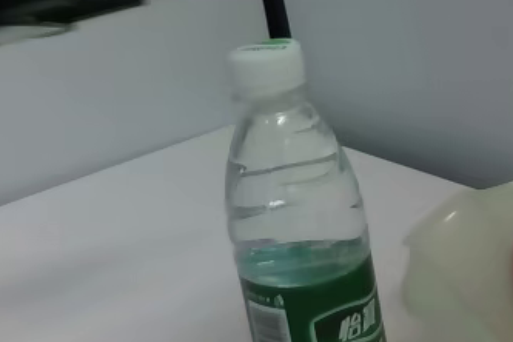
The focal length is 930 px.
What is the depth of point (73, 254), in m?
0.679
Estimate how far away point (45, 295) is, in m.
0.624
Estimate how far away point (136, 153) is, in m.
0.873
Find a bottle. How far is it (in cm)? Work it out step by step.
Pixel: (298, 228)
Edges: (235, 249), (365, 223)
Apparent span = √((365 − 235)² + (249 − 223)²) = 133 px
True span ≈ 5.7 cm
Depth = focal length × true span / apparent span = 930 × 5.7 / 133 = 39.9 cm
